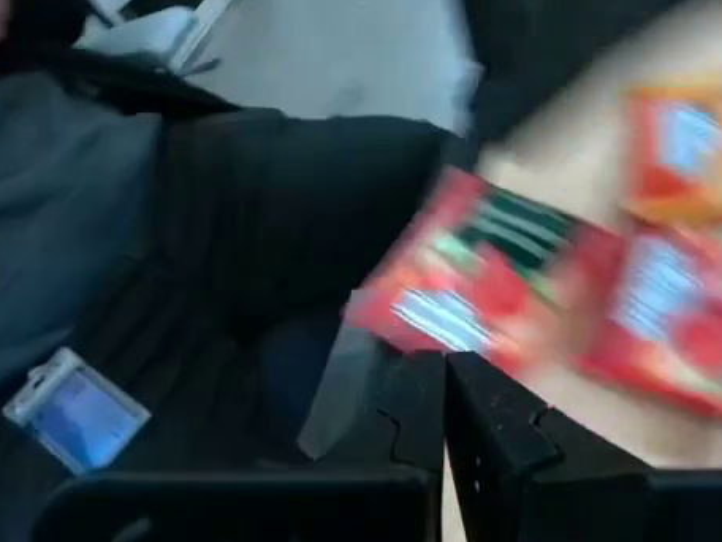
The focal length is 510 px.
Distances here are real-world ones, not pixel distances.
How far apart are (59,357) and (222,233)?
0.189 metres

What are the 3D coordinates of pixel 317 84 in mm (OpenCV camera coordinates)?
(-129, -559, 1569)

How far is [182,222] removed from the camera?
22.52 inches

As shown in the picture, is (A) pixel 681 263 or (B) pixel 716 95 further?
(B) pixel 716 95

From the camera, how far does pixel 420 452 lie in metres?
0.062

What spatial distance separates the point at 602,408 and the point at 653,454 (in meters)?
0.017

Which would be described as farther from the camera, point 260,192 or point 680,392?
point 260,192

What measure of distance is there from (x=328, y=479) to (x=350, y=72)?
162.4 centimetres

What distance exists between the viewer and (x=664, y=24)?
208 mm

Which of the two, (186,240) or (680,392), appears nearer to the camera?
(680,392)

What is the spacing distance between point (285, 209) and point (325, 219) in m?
0.043

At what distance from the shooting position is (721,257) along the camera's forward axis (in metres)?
0.152

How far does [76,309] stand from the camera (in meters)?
0.504

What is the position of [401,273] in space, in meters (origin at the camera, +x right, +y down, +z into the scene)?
(0.015, 0.001, 0.195)

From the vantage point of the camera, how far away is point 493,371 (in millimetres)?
89

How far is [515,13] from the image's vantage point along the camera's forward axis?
0.206m

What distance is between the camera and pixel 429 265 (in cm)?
19.2

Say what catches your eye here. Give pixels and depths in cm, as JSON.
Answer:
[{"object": "blue badge", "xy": [76, 408], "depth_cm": 47.0}]
